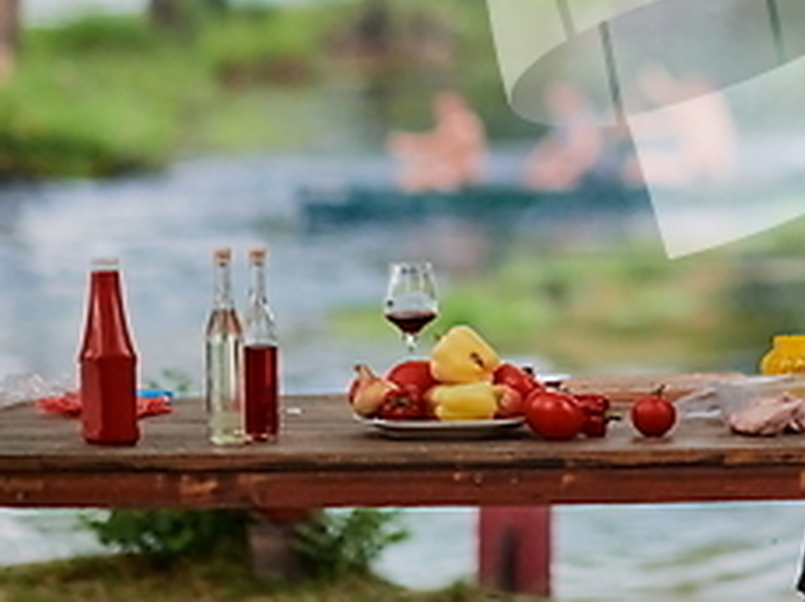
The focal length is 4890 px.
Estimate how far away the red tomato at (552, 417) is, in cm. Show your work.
Edges: (522, 413), (584, 413)
Actual size: about 8.6 cm
Size in the image = 584 - 522 = 62 px
Distance from the camera = focal length * actual size / size in the image = 4890 * 8.6 / 62 = 678.3 cm
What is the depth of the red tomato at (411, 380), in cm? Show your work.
Edges: (386, 377), (434, 378)
Actual size: about 7.0 cm
Size in the image = sqrt((434 - 386)^2 + (378 - 377)^2) = 48 px
Distance from the camera = focal length * actual size / size in the image = 4890 * 7.0 / 48 = 713.1 cm
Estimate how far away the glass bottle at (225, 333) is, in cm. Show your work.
Edges: (220, 248), (228, 445)
Actual size: about 27.5 cm
Size in the image = sqrt((228 - 220)^2 + (445 - 248)^2) = 197 px
Distance from the camera = focal length * actual size / size in the image = 4890 * 27.5 / 197 = 682.6 cm
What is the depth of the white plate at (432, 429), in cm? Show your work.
Edges: (368, 426), (524, 426)
Actual size: about 21.9 cm
Size in the image = 524 - 368 = 156 px
Distance from the camera = focal length * actual size / size in the image = 4890 * 21.9 / 156 = 686.5 cm
